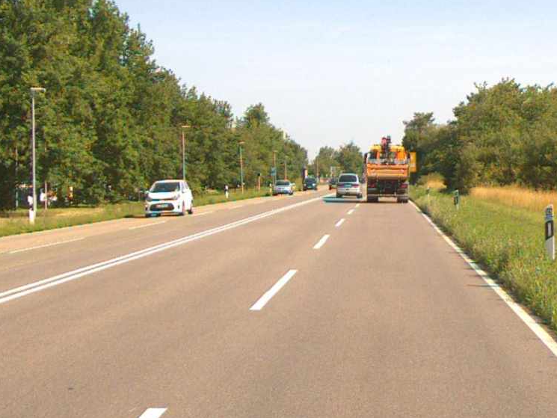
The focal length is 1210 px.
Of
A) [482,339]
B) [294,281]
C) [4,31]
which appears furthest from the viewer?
[4,31]

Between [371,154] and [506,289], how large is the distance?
174ft

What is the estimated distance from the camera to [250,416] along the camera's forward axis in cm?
801

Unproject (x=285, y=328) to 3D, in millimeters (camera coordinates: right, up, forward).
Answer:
(86, -1176, 12527)

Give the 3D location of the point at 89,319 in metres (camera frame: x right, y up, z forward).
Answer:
(-2.01, -1.13, 13.34)

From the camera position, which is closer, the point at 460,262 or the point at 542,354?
the point at 542,354

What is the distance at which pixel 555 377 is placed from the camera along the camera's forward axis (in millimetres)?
9334

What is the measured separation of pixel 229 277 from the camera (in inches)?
742

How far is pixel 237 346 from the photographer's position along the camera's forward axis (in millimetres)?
11227

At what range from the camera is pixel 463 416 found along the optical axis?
7878 millimetres

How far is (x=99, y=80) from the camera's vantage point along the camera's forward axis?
66.0 metres

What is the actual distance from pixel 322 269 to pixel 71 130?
55.6 m

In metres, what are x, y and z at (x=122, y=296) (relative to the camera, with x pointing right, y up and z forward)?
(-1.97, -1.06, 15.82)

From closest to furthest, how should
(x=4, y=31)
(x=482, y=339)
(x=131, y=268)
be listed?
(x=482, y=339) < (x=131, y=268) < (x=4, y=31)

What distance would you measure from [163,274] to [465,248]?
9.32 metres

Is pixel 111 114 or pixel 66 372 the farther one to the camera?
pixel 111 114

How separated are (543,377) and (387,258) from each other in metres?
14.1

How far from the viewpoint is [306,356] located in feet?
34.7

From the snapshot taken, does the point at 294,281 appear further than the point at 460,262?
No

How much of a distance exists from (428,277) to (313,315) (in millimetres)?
5589

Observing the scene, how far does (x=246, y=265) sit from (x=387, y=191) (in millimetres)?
50595

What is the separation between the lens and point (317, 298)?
1580cm

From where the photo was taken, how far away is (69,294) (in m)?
16.0
